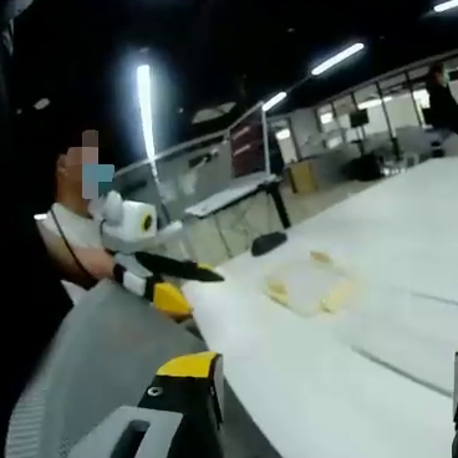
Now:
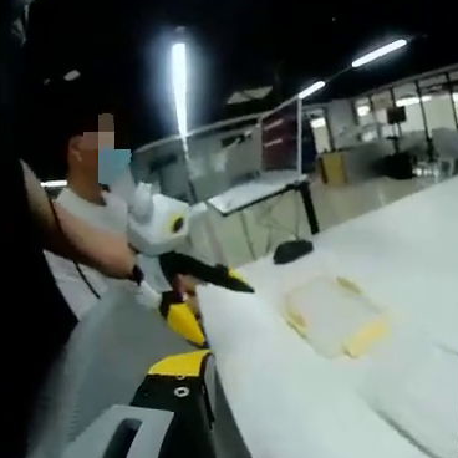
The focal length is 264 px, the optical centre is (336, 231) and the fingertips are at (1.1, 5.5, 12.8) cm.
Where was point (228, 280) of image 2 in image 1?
[209, 274]
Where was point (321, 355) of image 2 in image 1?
[302, 315]
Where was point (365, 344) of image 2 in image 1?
[342, 301]
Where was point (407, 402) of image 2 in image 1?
[385, 341]
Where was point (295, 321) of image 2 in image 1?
[276, 292]
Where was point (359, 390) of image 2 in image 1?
[338, 336]
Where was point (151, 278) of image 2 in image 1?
[132, 268]
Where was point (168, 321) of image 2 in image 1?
[155, 303]
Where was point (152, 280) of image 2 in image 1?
[133, 270]
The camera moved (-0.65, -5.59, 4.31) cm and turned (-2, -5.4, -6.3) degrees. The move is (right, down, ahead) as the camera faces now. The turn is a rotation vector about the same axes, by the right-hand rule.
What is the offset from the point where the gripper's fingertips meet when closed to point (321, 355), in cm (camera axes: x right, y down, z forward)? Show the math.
Same point in image 1: (302, 315)
Lens distortion: too large to triangulate
Estimated depth ≈ 29.9 cm
Right of the camera ≈ -1.8 cm
Down from the camera ≈ 15.3 cm
From the fingertips = (right, down, depth) - fingertips = (-1.8, 15.3, 29.9) - (1.1, 5.5, 12.8) = (-2.9, 9.8, 17.1) cm
Between the fingers? no
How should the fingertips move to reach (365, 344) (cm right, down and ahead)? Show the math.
Same point in image 1: (342, 301)
Lens distortion: too large to triangulate
Estimated depth ≈ 30.2 cm
Right of the camera ≈ 3.6 cm
Down from the camera ≈ 13.9 cm
From the fingertips = (right, down, depth) - fingertips = (3.6, 13.9, 30.2) - (1.1, 5.5, 12.8) = (2.5, 8.4, 17.4) cm
Between the fingers? no
